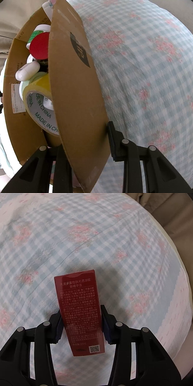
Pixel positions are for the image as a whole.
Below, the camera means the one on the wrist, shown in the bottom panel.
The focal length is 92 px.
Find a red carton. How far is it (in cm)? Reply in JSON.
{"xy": [80, 311], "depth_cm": 8.6}
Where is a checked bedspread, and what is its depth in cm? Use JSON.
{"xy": [38, 252], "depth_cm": 12.2}
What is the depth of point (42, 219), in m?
0.129
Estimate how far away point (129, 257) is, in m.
0.144
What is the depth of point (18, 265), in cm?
11.6
